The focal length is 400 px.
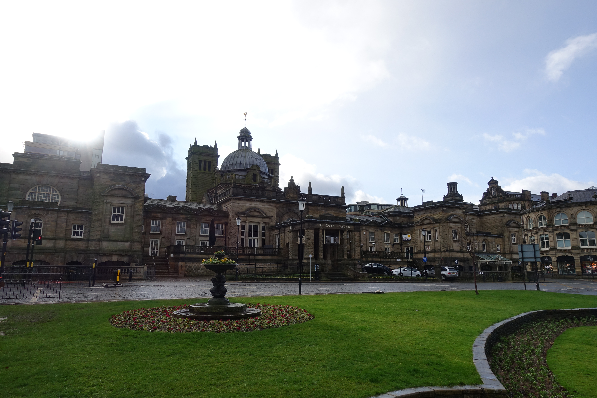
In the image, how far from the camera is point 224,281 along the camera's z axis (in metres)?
14.1

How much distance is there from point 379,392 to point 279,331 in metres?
4.30

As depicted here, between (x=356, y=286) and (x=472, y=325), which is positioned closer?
(x=472, y=325)

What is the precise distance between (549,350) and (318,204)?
45848 mm

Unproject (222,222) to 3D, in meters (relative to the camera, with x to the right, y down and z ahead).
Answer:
(-10.21, 3.14, 53.47)

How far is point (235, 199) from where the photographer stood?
52.6m

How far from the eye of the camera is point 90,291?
2153 centimetres

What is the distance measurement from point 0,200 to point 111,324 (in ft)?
124

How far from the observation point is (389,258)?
56156 millimetres

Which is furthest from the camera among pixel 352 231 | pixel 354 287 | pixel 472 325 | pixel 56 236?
pixel 352 231

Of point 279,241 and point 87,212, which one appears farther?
point 279,241

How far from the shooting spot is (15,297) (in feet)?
59.9

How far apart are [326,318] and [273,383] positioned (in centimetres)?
605

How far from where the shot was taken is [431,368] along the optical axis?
8.64 m

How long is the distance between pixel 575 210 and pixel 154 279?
63.4 meters

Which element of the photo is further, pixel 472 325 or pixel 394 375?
pixel 472 325

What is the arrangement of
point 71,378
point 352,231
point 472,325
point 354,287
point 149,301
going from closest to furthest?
point 71,378
point 472,325
point 149,301
point 354,287
point 352,231

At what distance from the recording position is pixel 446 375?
8.27 m

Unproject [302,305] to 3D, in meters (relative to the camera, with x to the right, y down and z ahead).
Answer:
(0.16, 4.22, 15.80)

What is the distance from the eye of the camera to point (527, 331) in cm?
1595

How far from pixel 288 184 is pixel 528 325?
4444cm

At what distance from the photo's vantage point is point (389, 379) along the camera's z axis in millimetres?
7906

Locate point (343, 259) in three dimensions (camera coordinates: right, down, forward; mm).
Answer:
(5356, 7165, 47594)
